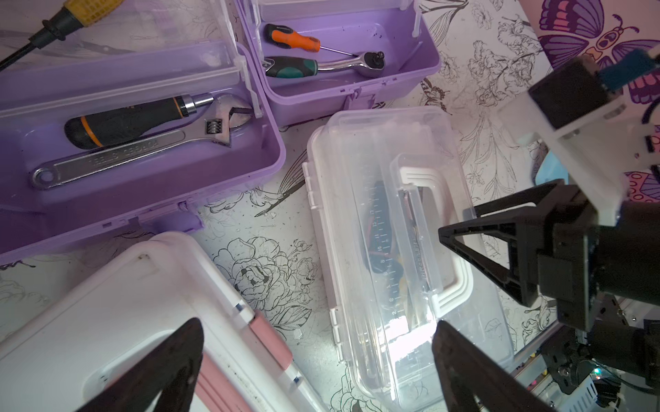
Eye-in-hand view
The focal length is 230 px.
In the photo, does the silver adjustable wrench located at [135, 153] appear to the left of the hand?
Yes
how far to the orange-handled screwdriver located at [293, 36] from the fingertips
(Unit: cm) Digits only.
37.2
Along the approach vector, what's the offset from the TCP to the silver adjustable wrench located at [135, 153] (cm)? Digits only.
20.9
